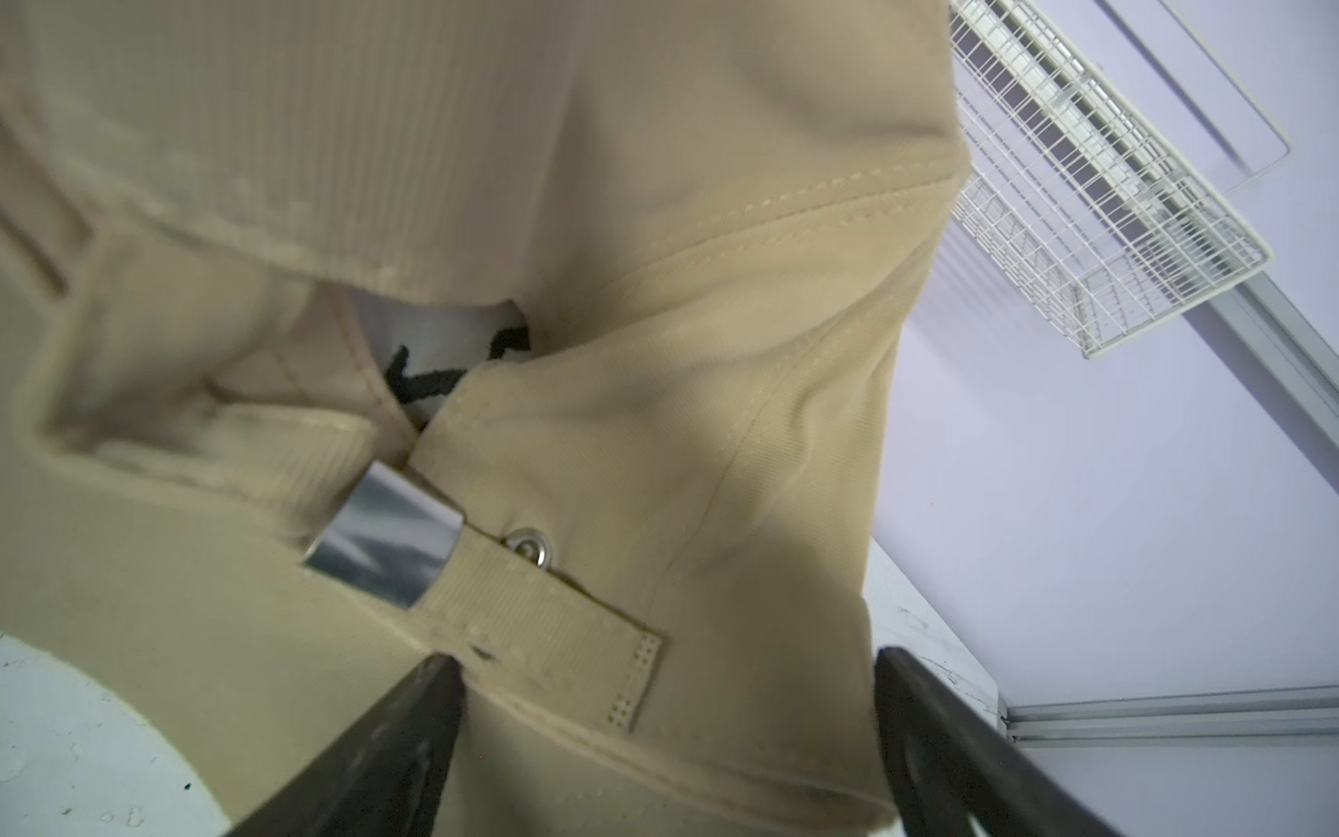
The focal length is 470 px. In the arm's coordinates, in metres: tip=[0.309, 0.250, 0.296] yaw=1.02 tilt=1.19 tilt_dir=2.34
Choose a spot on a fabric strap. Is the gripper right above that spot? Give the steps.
Fabric strap: at (551, 623)
Where the gripper would land: (657, 677)
Gap right in the picture ≈ -0.023 m
Gap up in the picture ≈ 0.008 m
Picture right, in the arm's axes = (cos(yaw), sin(yaw)) = (cos(1.02), sin(1.02)) = (0.523, 0.852)
Picture up, in the arm's axes = (-sin(yaw), cos(yaw)) = (-0.852, 0.523)
Move = gap right × picture right + gap up × picture up = -0.023 × (0.523, 0.852) + 0.008 × (-0.852, 0.523) = (-0.019, -0.015) m
Goal = tip + move = (0.309, 0.250) + (-0.019, -0.015) = (0.290, 0.235) m
Distance to move = √((-0.019)² + (-0.015)²) = 0.024 m
Lined up (within 0.02 m)? 0.024 ≥ 0.02, so no
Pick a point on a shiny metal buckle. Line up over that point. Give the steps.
Shiny metal buckle: at (383, 540)
Where the gripper would land: (657, 677)
Gap right in the picture ≈ -0.057 m
Gap up in the picture ≈ 0.017 m
Picture right, in the arm's axes = (cos(yaw), sin(yaw)) = (cos(1.02), sin(1.02)) = (0.523, 0.852)
Picture up, in the arm's axes = (-sin(yaw), cos(yaw)) = (-0.852, 0.523)
Move = gap right × picture right + gap up × picture up = -0.057 × (0.523, 0.852) + 0.017 × (-0.852, 0.523) = (-0.044, -0.040) m
Goal = tip + move = (0.309, 0.250) + (-0.044, -0.040) = (0.265, 0.210) m
Distance to move = √((-0.044)² + (-0.040)²) = 0.059 m
Lined up already (within 0.02 m)? 0.059 ≥ 0.02, so no
